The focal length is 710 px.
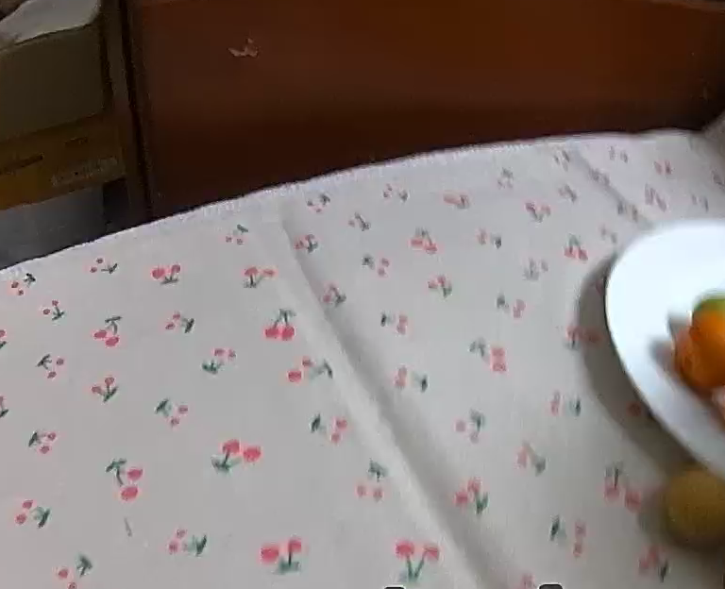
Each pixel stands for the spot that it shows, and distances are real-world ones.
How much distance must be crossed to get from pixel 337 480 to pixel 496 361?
0.088 metres

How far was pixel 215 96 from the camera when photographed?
385 millimetres

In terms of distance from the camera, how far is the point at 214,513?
0.227m

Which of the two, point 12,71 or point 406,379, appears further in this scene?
point 12,71

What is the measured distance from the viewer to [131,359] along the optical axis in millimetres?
281

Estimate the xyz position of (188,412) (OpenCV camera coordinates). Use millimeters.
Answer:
(-67, 43, 260)

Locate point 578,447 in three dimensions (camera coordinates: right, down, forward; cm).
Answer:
(8.1, 5.7, 25.1)

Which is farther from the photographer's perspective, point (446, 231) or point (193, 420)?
point (446, 231)

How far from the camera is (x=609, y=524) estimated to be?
0.738 feet

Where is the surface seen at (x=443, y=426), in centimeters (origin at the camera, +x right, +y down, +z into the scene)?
(3.0, 4.9, 25.7)

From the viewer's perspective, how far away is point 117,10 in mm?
342

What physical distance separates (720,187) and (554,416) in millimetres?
251

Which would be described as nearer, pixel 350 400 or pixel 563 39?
pixel 350 400

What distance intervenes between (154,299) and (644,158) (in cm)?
30.8

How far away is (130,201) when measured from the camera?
417 mm

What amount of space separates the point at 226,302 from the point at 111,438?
8.2 centimetres

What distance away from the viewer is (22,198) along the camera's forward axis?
518mm

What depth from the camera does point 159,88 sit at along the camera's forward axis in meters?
0.372

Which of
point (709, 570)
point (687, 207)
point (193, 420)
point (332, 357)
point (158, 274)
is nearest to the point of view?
point (709, 570)

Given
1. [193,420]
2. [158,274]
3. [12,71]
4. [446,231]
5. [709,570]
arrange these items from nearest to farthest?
[709,570] → [193,420] → [158,274] → [446,231] → [12,71]

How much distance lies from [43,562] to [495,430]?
0.170 m

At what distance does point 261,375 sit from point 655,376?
157 mm

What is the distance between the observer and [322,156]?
42.8 centimetres
